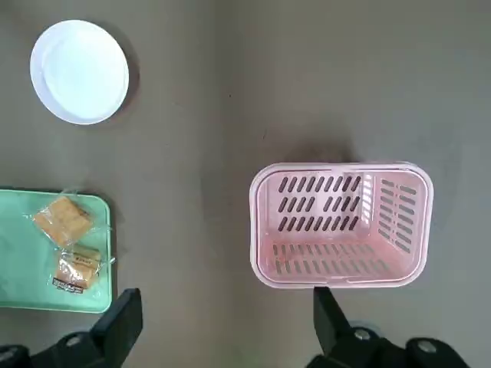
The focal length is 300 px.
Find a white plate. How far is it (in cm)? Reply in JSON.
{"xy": [79, 65], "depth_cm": 55.7}
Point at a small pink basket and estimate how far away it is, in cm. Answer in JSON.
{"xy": [347, 225], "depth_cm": 61.0}
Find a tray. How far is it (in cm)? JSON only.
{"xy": [28, 261], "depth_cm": 63.9}
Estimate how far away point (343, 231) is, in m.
0.612
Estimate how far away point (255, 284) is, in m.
0.639
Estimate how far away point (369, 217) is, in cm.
60.0
